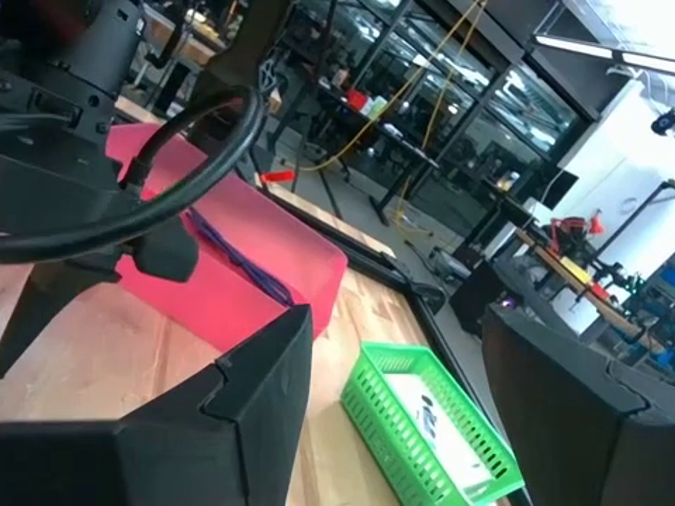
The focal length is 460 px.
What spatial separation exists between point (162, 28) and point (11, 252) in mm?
1504

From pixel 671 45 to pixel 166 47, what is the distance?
383.2 centimetres

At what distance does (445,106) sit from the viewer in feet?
13.835

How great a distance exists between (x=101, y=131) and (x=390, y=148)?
4.149 meters

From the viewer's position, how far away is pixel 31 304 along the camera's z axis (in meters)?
0.248

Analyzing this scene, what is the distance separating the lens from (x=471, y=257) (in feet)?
12.815

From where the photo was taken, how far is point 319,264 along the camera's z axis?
1.674ft

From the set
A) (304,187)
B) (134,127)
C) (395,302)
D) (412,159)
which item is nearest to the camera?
(134,127)

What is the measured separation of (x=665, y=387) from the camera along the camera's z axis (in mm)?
64

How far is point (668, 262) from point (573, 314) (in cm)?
119.0

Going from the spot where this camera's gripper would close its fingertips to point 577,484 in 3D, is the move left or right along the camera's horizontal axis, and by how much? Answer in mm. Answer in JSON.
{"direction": "right", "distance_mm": 20}

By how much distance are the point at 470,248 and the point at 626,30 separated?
89.27 inches

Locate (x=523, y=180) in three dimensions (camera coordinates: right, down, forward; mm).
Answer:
(1595, -620, 3816)

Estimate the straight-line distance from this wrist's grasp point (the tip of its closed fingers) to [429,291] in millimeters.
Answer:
647

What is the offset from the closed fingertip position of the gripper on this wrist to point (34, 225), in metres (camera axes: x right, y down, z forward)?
(-0.135, -0.028, 0.075)

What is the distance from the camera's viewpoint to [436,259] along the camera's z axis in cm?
390.2

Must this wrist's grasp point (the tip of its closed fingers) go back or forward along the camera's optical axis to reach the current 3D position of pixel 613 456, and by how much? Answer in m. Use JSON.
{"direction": "back", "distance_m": 0.049}

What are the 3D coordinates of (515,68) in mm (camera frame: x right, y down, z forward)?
(1732, -1799, 4321)

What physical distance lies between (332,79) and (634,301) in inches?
114.08

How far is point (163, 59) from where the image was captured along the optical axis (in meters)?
1.402

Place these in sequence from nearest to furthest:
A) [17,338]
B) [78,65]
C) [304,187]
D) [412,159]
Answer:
[78,65] → [17,338] → [304,187] → [412,159]

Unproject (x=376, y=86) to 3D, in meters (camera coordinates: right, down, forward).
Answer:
(0.346, -1.471, 4.008)

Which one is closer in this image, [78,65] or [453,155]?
[78,65]

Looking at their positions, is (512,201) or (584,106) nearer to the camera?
(512,201)

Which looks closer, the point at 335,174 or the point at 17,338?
the point at 17,338

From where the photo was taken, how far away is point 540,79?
14.438 feet

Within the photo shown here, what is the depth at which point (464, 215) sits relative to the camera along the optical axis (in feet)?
14.803
